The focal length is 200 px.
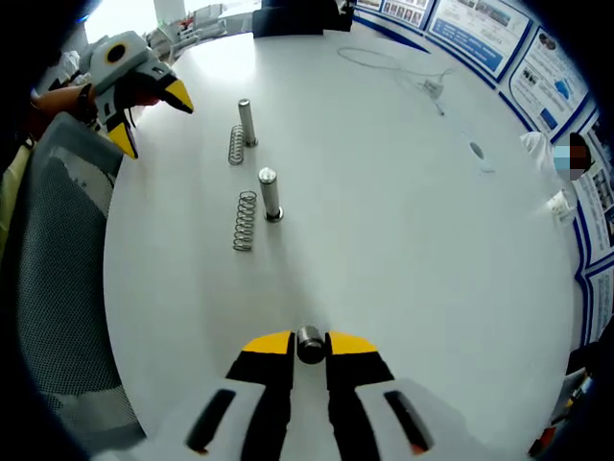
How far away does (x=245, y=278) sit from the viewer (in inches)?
6.10

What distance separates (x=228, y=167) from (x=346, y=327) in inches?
7.40

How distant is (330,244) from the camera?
0.560 feet

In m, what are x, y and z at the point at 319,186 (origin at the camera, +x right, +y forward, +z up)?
(0.009, 0.189, 0.048)

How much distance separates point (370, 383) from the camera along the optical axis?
5.5 cm

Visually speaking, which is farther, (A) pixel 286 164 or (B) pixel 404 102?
(B) pixel 404 102

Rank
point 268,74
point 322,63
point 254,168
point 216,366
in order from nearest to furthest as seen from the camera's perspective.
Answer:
point 216,366
point 254,168
point 268,74
point 322,63

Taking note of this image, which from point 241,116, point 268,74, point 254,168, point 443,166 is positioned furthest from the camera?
point 268,74

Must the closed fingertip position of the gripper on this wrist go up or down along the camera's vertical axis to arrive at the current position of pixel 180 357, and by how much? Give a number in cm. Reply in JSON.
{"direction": "down", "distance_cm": 4.2}

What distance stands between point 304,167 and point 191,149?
141 millimetres

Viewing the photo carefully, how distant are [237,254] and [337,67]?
1.286ft

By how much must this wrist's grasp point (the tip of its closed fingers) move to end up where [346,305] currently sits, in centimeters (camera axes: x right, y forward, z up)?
(2.5, 2.9, 0.7)

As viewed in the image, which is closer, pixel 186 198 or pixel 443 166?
pixel 186 198

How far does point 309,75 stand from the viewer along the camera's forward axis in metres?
0.272

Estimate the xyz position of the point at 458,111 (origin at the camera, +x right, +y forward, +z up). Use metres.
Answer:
(0.340, 0.305, 0.289)

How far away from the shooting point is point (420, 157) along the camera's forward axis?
222 millimetres

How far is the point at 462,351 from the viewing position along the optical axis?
14.4 cm

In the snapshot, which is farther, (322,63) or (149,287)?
(322,63)

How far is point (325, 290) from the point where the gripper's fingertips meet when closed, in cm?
3.8

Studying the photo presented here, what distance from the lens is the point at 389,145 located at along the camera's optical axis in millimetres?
221

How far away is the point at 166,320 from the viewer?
0.134 meters

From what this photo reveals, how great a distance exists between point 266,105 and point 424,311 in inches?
12.13

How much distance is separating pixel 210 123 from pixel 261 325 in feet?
0.809

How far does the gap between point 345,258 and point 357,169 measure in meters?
0.098

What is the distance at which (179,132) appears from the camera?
0.206 meters

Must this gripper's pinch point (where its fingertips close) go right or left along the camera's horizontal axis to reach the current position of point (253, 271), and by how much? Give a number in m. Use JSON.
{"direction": "left", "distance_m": 0.050}

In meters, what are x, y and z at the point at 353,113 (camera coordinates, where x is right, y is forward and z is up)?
(0.059, 0.237, 0.169)
